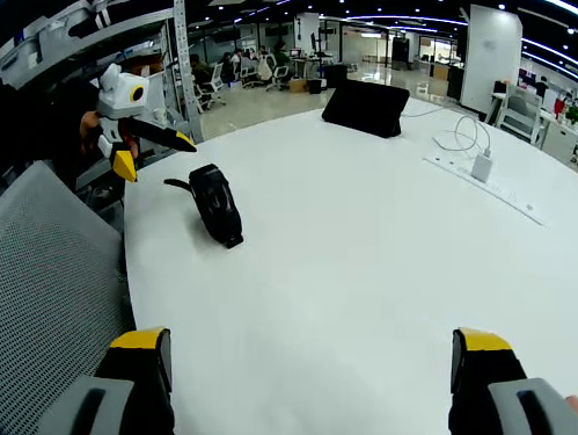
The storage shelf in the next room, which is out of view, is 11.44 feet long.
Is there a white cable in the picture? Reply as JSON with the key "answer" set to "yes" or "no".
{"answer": "yes"}
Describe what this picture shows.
A wide-angle view of a white table with a black object, a dark flat-sided item and a white power strip on it, with gripper fingers at the lower edges and an office behind.
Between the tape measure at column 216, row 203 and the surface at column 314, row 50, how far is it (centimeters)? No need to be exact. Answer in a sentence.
A string stretched from the surface at column 314, row 50 to the tape measure at column 216, row 203 would measure 591cm.
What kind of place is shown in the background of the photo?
An open-plan office
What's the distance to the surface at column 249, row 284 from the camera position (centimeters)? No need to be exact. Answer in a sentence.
The surface at column 249, row 284 lies at roughly 26cm from the camera.
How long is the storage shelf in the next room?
11.44 feet
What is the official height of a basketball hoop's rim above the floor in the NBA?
10 feet
